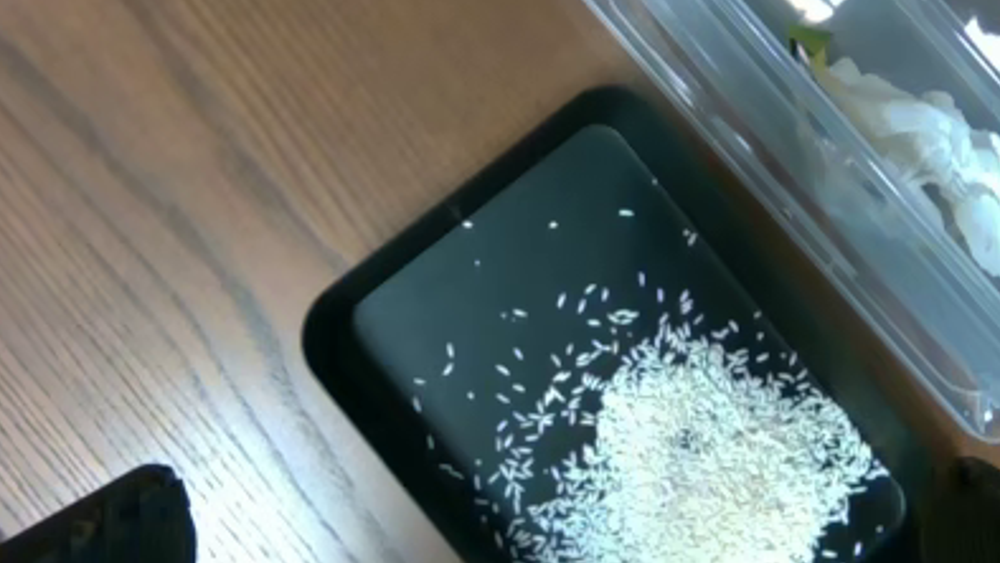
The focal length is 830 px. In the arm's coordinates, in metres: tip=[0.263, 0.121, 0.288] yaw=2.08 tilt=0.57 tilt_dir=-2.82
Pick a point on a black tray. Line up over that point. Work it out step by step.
Black tray: pixel (582, 211)
Going straight down, the gripper lands at: (472, 352)
Gap right in the image ≈ 0.051 m
Gap up in the image ≈ 0.067 m
Image right, in the arm's axes = (cos(yaw), sin(yaw)) = (cos(2.08), sin(2.08)) = (-0.487, 0.873)
Image up, in the arm's axes = (-sin(yaw), cos(yaw)) = (-0.873, -0.487)
Move = gap right * image right + gap up * image up = 0.051 * (-0.487, 0.873) + 0.067 * (-0.873, -0.487) = (-0.083, 0.012) m
Target = tip + move = (0.263, 0.121) + (-0.083, 0.012) = (0.180, 0.133) m
Distance to move = sqrt((-0.083)^2 + 0.012^2) = 0.084 m
Lined up before moving (within 0.02 m)? 0.084 >= 0.02, so no
